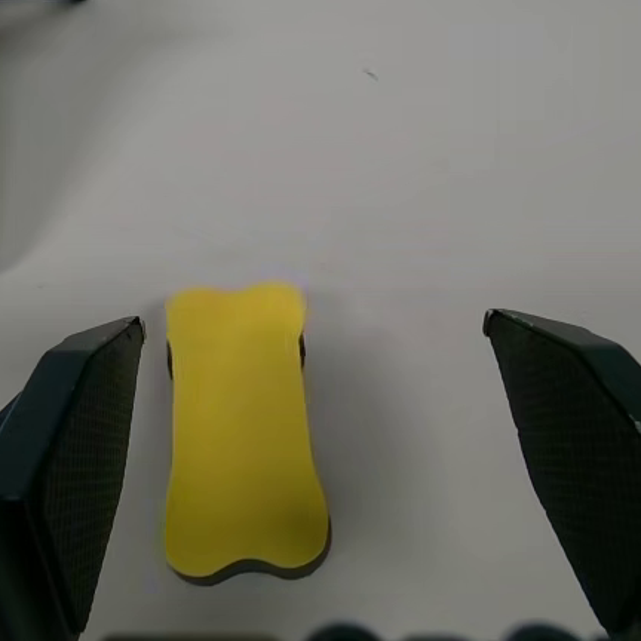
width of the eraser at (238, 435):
0.027 metres
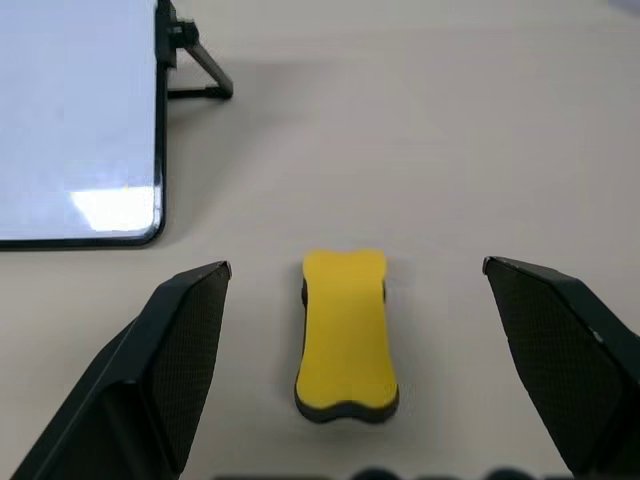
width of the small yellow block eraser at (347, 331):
0.033 metres
